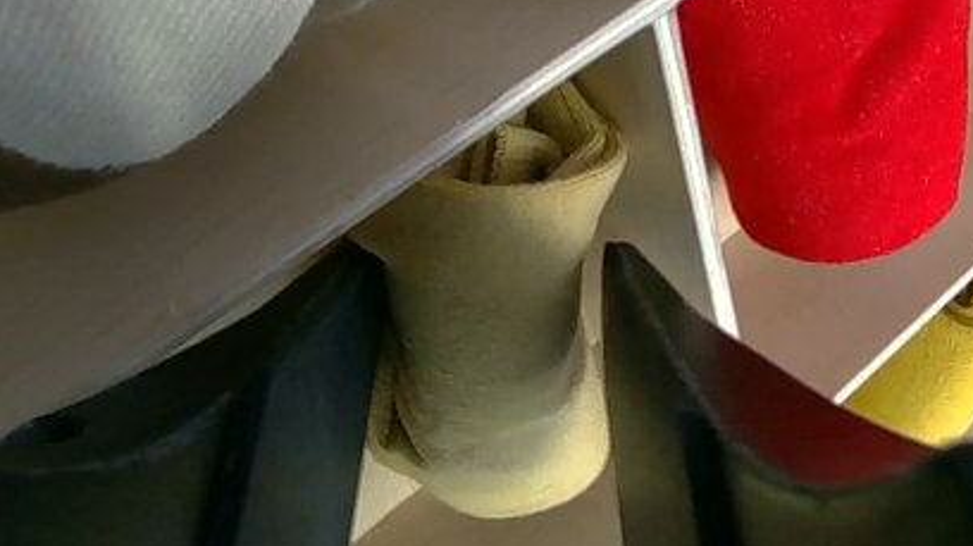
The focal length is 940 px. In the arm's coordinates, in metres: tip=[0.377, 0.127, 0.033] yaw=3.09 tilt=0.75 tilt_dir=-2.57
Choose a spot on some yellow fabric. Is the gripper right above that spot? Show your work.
Yellow fabric: at (490, 392)
Spot straight below the gripper: (489, 257)
Offset right in the picture: about -0.013 m
Offset up in the picture: about -0.008 m
Picture right, in the arm's axes = (cos(yaw), sin(yaw)) = (cos(3.09), sin(3.09)) = (-0.999, 0.052)
Picture up, in the arm's axes = (-sin(yaw), cos(yaw)) = (-0.052, -0.999)
Move = offset right * picture right + offset up * picture up = -0.013 * (-0.999, 0.052) + (-0.008) * (-0.052, -0.999) = (0.013, 0.007) m
New position = tip + move = (0.377, 0.127) + (0.013, 0.007) = (0.390, 0.134) m
Length of the move = sqrt(0.013^2 + 0.007^2) = 0.015 m
Lined up (within 0.02 m)? 0.015 < 0.02, so yes
